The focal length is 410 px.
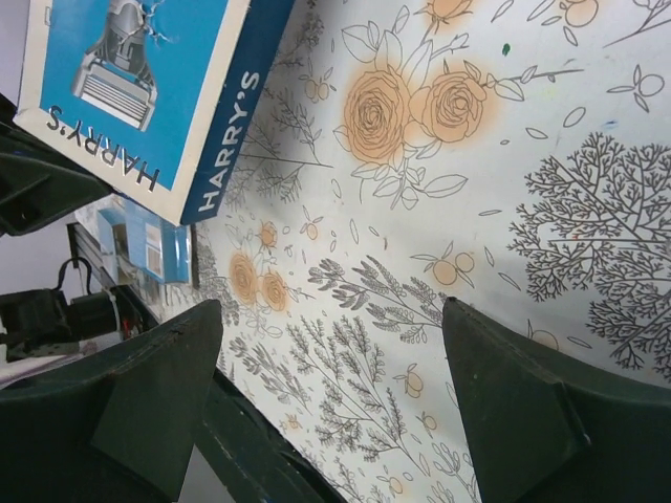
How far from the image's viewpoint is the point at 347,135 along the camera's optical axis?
0.203 metres

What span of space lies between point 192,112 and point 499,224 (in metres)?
0.138

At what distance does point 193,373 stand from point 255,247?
0.176 metres

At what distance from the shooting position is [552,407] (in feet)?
0.243

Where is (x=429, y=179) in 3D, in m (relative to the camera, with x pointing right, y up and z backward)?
(0.039, 0.032, -0.172)

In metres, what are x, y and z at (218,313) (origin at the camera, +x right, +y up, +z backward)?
(-0.041, -0.020, -0.146)

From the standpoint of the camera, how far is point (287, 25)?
0.722 ft

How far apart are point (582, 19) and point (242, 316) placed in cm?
27.6

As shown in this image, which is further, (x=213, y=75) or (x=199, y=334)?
(x=213, y=75)

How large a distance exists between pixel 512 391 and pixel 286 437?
25.2 centimetres

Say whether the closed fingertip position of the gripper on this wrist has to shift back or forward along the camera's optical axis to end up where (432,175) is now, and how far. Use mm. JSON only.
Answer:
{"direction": "forward", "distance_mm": 22}

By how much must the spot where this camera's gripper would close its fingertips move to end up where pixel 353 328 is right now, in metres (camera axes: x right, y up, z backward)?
(0.011, -0.021, -0.078)

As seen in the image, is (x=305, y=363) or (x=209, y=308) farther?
(x=305, y=363)

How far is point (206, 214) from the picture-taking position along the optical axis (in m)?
0.211

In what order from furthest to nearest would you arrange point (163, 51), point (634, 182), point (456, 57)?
point (163, 51)
point (456, 57)
point (634, 182)

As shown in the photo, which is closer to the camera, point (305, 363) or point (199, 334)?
point (199, 334)

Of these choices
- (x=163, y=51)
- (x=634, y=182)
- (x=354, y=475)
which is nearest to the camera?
(x=634, y=182)

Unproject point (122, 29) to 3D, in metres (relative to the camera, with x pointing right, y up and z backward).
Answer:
(-0.098, 0.104, -0.187)

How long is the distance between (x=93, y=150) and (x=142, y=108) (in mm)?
41

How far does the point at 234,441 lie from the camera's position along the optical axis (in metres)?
0.391

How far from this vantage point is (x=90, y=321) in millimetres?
562

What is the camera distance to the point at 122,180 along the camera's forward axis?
0.208 m

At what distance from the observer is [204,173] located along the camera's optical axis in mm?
194

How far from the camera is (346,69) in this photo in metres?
0.196

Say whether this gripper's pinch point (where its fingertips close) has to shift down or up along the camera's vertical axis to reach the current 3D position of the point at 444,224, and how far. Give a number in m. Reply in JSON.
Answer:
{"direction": "up", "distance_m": 0.032}

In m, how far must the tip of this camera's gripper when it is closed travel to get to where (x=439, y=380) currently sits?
0.074

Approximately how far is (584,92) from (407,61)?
0.071m
